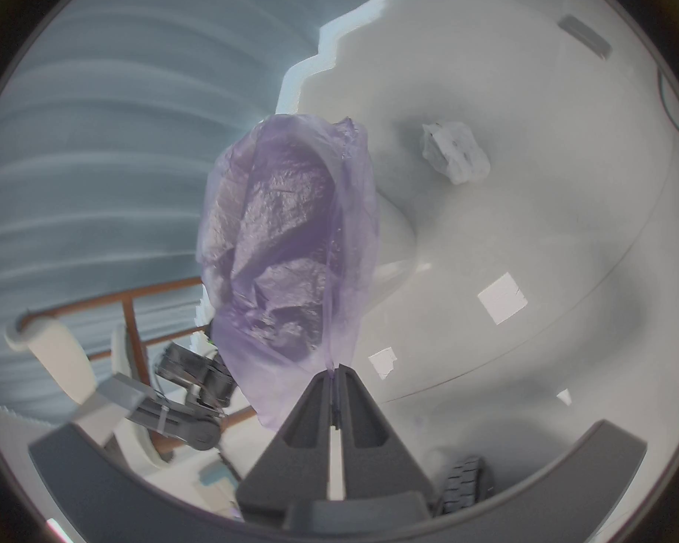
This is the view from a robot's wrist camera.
Give me the range from the camera to the spot at <494, 389>.
A: 37 centimetres
B: 21 centimetres
C: 64 centimetres
=> B
I'm wondering how far the spot at <502, 213> is from the spot at <448, 315>.
A: 34 centimetres
B: 66 centimetres
C: 18 centimetres
D: 129 centimetres
=> C
Would you say the spot at <448, 315> or the spot at <502, 213> is farther from the camera?
A: the spot at <448, 315>
B: the spot at <502, 213>
=> A
